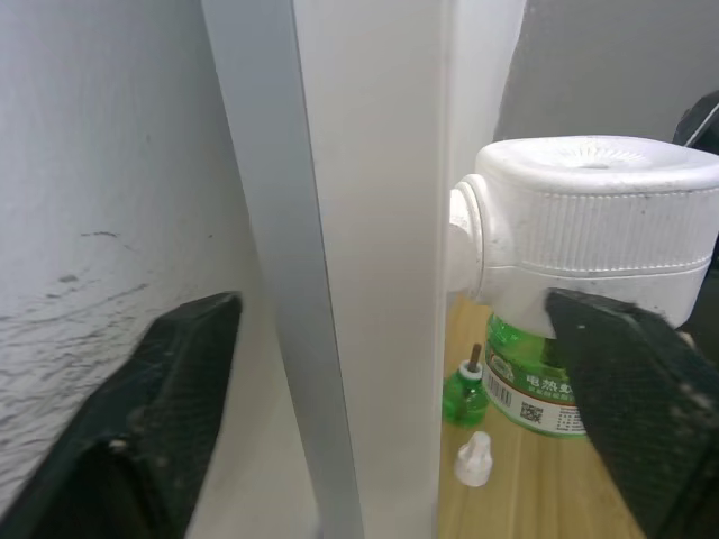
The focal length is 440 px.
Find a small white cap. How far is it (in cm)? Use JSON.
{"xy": [473, 466], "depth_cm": 26.0}
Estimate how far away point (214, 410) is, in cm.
7.8
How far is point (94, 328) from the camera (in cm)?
10.2
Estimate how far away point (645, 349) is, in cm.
6.7
